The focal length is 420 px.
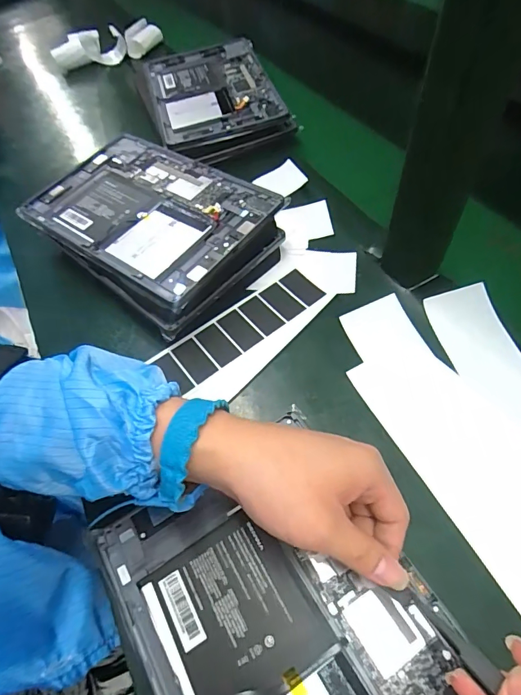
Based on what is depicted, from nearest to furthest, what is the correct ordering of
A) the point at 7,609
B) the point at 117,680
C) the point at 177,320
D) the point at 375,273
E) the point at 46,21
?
the point at 7,609 → the point at 117,680 → the point at 177,320 → the point at 375,273 → the point at 46,21

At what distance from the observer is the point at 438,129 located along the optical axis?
0.301 meters

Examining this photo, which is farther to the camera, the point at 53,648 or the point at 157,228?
the point at 157,228

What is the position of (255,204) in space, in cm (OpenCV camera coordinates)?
(-0.5, -14.7, 43.0)

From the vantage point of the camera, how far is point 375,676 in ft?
0.780

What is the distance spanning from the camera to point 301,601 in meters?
0.261

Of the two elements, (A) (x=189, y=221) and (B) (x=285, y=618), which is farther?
(A) (x=189, y=221)

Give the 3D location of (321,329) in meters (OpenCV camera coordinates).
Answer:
(0.058, -0.017, 0.397)

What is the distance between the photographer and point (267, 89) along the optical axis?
0.586m

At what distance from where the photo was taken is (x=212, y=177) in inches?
18.42

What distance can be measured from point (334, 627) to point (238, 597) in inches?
2.39

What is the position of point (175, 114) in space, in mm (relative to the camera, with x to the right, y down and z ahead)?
(-120, -330, 593)

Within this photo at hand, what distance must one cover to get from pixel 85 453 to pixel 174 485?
0.051m

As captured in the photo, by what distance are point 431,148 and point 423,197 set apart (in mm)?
46

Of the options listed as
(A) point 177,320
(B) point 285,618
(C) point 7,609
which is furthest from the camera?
(A) point 177,320

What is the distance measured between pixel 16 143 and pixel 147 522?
689 mm

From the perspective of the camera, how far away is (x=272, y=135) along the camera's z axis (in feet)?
1.850

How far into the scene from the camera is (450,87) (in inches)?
10.91

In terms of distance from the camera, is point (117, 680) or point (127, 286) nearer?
point (117, 680)

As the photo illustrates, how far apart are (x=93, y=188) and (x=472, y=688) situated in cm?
53.6

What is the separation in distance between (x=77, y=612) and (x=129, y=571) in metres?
0.040

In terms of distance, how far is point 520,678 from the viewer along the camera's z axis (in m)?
0.181

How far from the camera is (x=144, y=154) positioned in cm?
50.9
